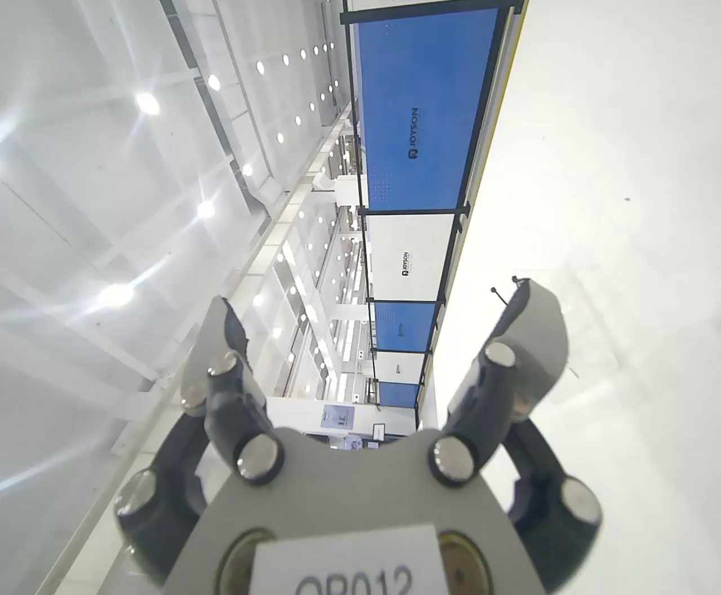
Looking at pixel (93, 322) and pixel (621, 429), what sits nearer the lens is pixel (621, 429).
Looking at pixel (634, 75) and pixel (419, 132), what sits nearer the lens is pixel (634, 75).
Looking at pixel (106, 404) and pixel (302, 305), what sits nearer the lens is pixel (106, 404).
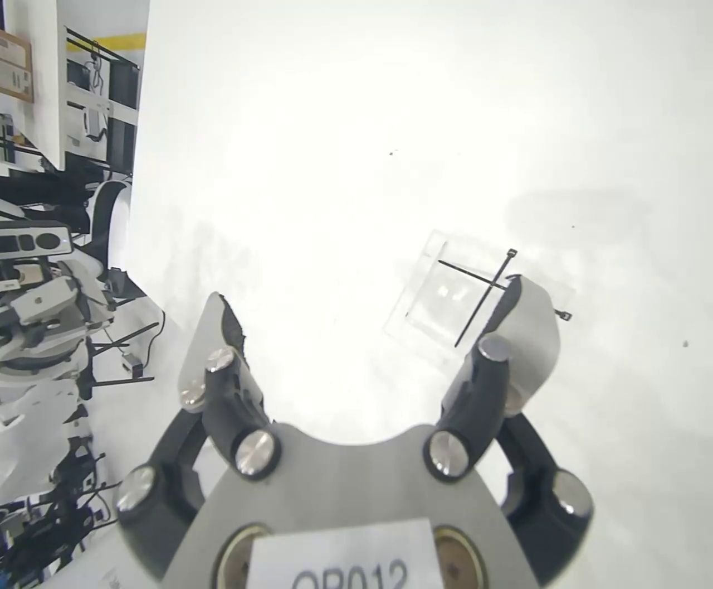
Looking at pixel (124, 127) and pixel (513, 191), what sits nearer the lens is pixel (513, 191).
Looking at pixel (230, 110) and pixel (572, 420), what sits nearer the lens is pixel (572, 420).
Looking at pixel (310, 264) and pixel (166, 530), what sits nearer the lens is pixel (166, 530).
